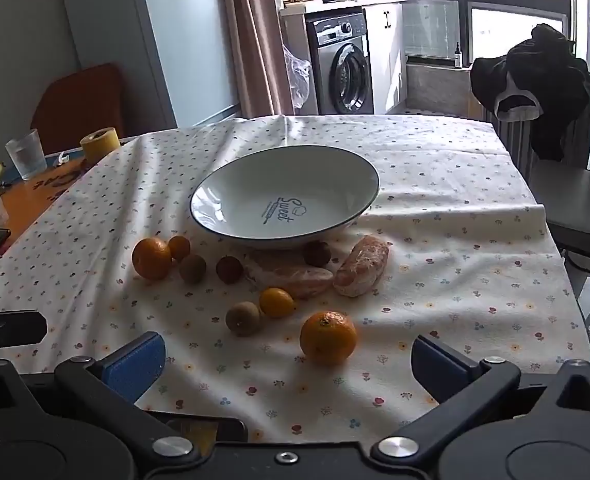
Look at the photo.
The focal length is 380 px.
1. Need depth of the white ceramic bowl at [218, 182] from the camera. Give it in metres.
0.463 metres
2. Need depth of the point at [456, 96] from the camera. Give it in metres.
2.564 metres
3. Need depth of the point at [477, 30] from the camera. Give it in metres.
2.339 metres
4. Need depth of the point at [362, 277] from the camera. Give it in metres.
0.316 metres
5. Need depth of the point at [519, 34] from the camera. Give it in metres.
2.167 metres
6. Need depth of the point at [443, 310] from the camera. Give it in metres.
0.291 metres
